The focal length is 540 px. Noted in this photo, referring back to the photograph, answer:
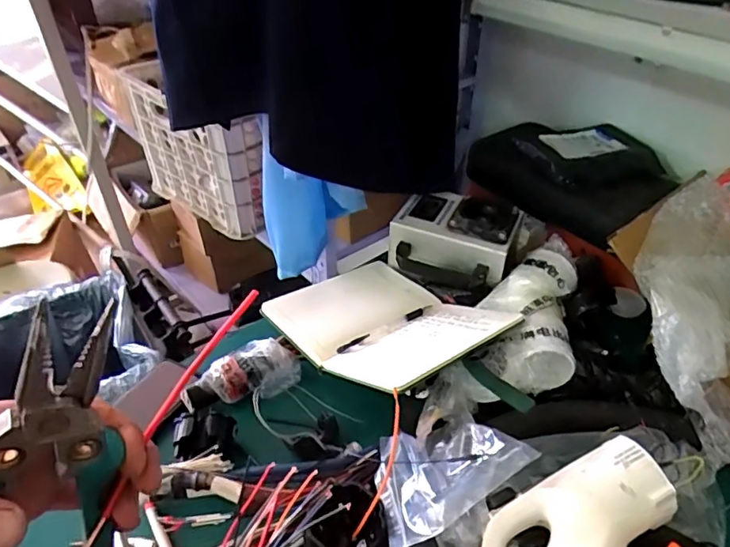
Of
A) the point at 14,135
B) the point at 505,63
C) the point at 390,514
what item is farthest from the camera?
the point at 14,135

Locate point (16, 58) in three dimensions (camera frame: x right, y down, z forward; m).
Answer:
(-0.975, -0.604, 1.558)

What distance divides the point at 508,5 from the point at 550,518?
1.847ft

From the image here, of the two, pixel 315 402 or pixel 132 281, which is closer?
pixel 315 402

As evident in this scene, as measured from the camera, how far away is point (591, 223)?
720 millimetres

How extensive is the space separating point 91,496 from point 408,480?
0.307 metres

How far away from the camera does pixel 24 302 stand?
123.1 cm

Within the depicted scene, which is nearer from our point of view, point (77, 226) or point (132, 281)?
point (132, 281)

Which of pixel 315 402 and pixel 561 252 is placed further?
pixel 561 252

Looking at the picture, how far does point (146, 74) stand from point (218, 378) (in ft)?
2.484

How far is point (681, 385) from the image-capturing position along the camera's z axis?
525 millimetres

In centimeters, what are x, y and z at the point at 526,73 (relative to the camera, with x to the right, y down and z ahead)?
(29.5, -36.6, 96.6)

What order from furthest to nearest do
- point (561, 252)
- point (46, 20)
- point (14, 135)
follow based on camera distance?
point (14, 135) → point (46, 20) → point (561, 252)

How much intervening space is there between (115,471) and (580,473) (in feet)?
1.308

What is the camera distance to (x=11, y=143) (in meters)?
2.366

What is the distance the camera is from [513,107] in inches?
40.87

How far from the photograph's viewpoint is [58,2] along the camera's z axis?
66.72 inches

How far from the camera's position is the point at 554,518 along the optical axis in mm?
480

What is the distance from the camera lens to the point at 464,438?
1.761 feet

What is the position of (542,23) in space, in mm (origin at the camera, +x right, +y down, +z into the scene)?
(213, -300, 632)

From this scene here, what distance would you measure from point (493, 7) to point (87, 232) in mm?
1728

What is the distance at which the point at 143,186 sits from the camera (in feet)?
6.540

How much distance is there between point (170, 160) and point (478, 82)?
64.0 centimetres
